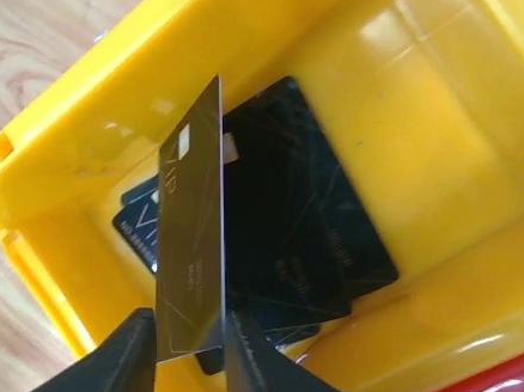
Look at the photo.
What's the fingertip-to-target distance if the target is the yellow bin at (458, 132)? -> approx. 4.6 inches
